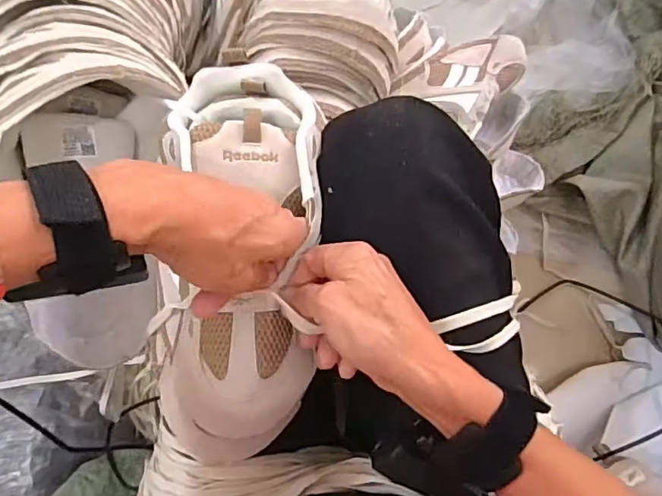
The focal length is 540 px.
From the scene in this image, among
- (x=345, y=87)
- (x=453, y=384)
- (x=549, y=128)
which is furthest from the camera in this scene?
(x=549, y=128)

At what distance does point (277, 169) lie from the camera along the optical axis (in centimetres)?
34.5

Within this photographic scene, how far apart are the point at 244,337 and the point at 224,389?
33mm

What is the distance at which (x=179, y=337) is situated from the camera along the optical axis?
36.2 centimetres

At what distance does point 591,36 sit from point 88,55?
731mm

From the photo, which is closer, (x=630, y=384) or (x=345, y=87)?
(x=345, y=87)

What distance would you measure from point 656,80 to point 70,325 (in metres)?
0.78

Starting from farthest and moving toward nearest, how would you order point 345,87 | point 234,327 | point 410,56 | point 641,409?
1. point 641,409
2. point 410,56
3. point 345,87
4. point 234,327

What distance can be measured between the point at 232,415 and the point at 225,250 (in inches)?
4.69

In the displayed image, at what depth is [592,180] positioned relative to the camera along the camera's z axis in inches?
29.50

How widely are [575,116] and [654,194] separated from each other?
0.15m

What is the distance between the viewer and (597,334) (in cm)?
76.7

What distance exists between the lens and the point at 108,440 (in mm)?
701

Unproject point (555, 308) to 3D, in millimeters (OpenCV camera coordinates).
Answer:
(327, 88, 784)

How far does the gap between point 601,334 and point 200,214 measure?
2.275 ft

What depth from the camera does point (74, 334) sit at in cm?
43.7

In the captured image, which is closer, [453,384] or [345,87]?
[453,384]

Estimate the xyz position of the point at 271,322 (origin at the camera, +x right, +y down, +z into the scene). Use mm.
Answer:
(-38, 48, 343)

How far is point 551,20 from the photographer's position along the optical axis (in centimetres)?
82.4

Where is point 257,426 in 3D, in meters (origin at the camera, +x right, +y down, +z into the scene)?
(-0.046, 0.113, 0.339)

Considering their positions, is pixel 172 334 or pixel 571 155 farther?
pixel 571 155

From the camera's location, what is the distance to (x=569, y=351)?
77.2cm

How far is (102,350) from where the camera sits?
1.484 ft
